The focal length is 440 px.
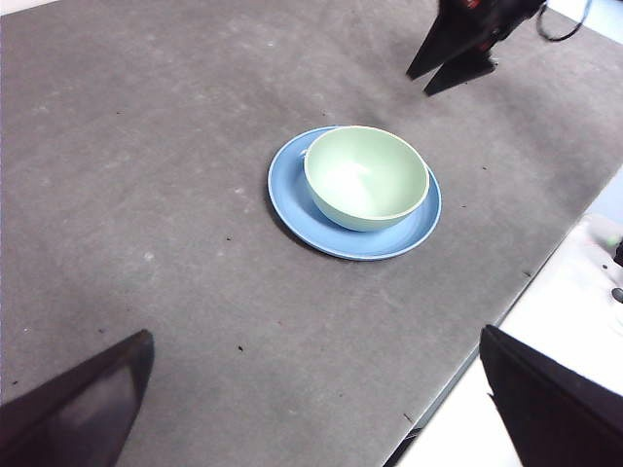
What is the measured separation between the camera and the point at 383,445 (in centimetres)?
36.8

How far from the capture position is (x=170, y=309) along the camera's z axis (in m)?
0.414

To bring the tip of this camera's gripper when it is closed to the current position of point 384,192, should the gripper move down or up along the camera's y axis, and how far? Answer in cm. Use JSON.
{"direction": "up", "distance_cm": 7.9}

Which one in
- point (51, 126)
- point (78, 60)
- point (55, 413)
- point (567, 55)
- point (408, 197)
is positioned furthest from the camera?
point (567, 55)

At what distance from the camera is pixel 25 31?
63.4 cm

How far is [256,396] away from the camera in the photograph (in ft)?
1.239

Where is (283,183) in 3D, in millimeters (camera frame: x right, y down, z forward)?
(-41, -58, 507)

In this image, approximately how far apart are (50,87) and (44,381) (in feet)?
1.290

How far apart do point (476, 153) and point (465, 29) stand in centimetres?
20.0

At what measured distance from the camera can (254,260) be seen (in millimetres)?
456

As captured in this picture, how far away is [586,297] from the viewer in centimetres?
47.8

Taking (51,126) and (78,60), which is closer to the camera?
(51,126)

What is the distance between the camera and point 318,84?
647 mm

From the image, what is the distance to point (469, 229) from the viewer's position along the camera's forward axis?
1.701 feet

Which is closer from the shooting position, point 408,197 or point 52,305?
point 52,305

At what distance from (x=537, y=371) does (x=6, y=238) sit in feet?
1.620

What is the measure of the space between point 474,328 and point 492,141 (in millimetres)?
297

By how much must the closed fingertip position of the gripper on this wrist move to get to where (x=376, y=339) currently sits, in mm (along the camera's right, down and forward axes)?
(54, 71, 299)

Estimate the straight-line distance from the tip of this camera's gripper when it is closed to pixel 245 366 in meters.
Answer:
0.290

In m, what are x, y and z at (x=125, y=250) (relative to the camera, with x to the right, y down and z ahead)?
(-0.195, 0.017, 0.445)

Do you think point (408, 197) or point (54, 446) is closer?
point (54, 446)

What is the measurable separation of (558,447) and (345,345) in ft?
1.089

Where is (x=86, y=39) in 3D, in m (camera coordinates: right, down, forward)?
(-0.336, -0.281, 0.640)

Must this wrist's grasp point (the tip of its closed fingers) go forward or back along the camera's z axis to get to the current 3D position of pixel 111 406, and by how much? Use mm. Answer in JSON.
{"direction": "back", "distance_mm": 22}

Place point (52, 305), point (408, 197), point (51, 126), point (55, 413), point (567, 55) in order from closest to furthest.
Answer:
point (55, 413) < point (52, 305) < point (408, 197) < point (51, 126) < point (567, 55)

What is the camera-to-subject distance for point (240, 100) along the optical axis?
1.980 feet

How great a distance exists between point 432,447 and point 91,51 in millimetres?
653
